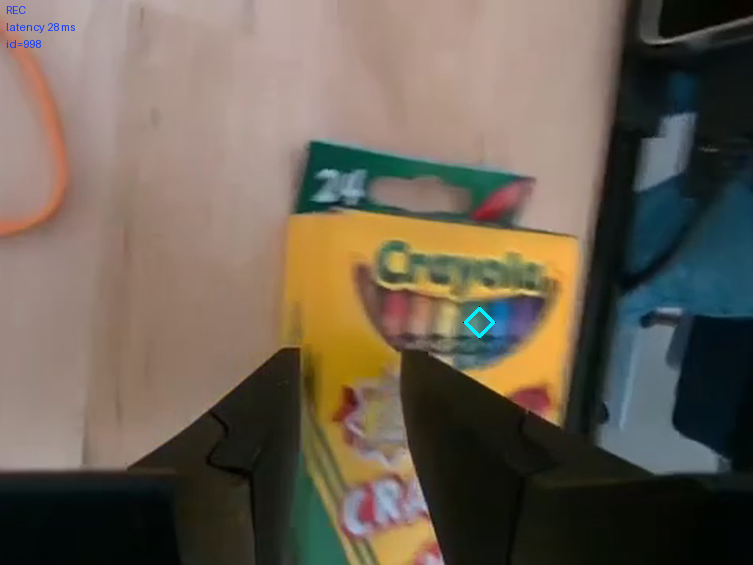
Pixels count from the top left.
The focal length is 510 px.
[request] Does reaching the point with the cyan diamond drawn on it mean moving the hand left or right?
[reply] Right for the point with the cyan diamond drawn on it.
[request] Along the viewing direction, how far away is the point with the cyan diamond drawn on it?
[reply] Approximately 0.114 metres.
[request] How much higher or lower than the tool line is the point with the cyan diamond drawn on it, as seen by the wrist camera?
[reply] It's 0.009 metres up.
